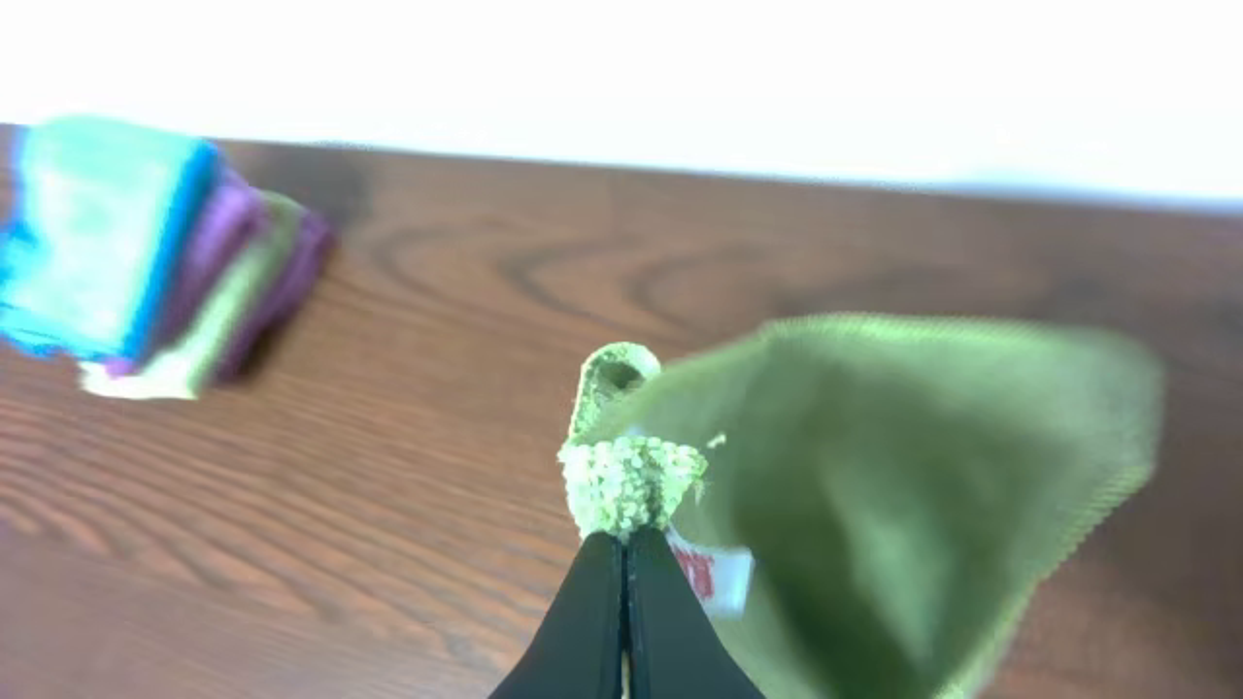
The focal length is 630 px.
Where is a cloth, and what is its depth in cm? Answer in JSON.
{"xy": [119, 177], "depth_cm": 39.2}
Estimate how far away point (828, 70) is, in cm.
37.9
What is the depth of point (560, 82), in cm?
45.4
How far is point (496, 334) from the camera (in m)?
0.43
